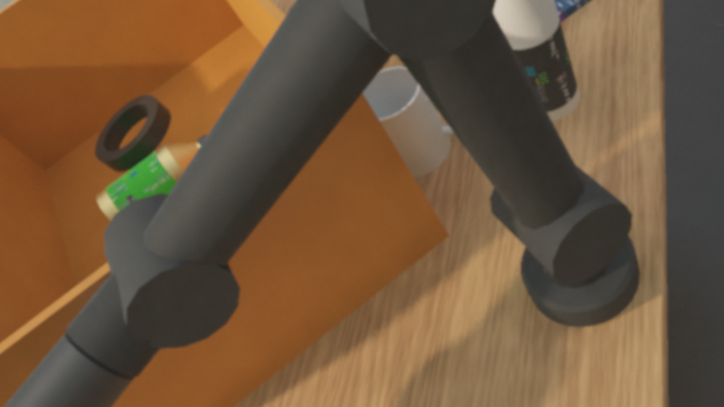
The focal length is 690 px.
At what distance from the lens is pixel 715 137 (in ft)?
5.142

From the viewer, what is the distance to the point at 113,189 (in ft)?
2.829

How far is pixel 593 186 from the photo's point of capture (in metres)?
0.492

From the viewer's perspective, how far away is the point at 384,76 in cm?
73.9

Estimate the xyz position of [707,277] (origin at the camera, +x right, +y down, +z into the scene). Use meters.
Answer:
(0.721, 0.155, 1.383)

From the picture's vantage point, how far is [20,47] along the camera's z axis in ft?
3.212

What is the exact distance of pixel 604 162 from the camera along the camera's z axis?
2.161 feet

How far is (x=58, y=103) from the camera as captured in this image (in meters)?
1.045

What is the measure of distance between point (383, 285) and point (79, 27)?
0.619m

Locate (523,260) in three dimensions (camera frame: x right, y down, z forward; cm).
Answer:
(14.2, 5.0, 59.3)

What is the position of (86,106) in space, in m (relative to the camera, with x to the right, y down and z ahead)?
(-0.414, -0.146, 1.066)

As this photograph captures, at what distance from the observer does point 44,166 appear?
1.090m

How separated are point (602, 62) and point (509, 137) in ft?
1.278

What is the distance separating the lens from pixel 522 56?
65.4 cm
